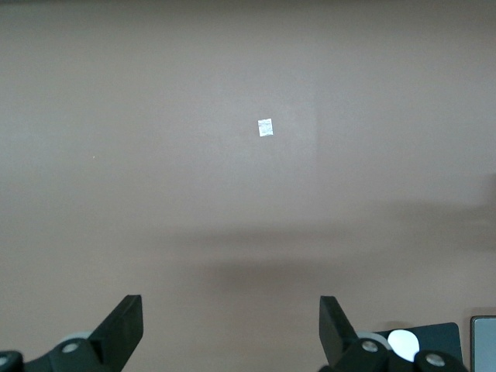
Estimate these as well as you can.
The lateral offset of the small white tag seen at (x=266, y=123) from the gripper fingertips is 38mm to the right.
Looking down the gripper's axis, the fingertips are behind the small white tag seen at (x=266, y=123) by 392mm.
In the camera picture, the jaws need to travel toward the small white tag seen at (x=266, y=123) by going up.
